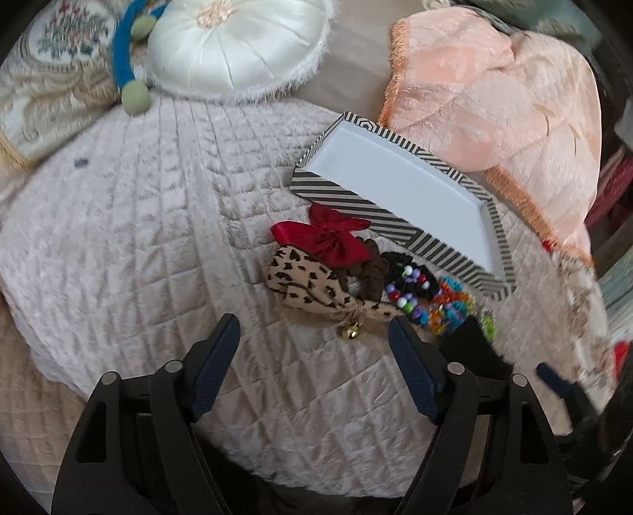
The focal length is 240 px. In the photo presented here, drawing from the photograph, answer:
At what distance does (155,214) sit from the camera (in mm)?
206

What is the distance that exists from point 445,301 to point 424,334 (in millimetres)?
44

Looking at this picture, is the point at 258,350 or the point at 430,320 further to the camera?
the point at 430,320

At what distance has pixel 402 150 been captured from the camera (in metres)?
0.391

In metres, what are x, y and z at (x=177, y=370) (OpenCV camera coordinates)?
(-0.046, 0.037, 0.067)

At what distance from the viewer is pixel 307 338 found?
0.602ft

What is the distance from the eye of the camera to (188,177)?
0.241 meters

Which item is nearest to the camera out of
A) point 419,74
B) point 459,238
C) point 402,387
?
point 402,387

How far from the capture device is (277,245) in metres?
0.227

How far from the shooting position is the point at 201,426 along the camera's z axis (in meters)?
0.141

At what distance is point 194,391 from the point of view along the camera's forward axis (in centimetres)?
6.1

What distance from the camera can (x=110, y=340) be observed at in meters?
0.143

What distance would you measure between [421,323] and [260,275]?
0.151m

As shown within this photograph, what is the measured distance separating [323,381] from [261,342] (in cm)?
5.6

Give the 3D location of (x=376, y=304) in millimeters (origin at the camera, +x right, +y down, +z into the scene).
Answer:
(51, 36, 193)

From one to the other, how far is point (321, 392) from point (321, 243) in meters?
0.122

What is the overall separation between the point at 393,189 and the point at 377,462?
332 millimetres

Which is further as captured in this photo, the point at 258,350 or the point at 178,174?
the point at 178,174

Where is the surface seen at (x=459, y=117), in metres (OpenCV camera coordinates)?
(0.322, -0.313, 0.398)

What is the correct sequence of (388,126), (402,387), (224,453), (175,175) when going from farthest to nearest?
1. (388,126)
2. (175,175)
3. (402,387)
4. (224,453)

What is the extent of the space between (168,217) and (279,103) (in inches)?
13.48

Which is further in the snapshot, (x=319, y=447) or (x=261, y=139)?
(x=261, y=139)

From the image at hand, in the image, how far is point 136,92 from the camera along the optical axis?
0.268 meters
